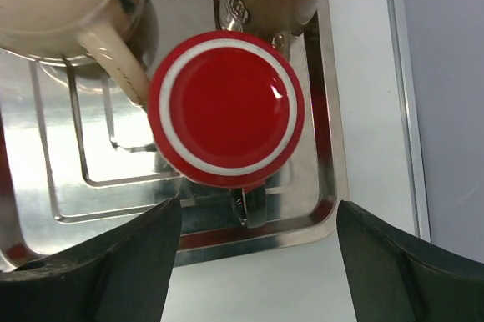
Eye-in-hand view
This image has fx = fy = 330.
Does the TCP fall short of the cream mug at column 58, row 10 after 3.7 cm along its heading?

Yes.

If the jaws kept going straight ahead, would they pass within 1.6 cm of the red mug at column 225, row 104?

No.

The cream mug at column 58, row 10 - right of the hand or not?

No.

